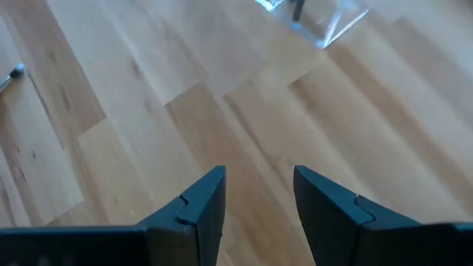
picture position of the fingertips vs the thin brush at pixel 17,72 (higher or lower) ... lower
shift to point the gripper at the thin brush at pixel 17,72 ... left 20.9 cm and up 3.2 cm
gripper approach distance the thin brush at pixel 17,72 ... 12.1 cm
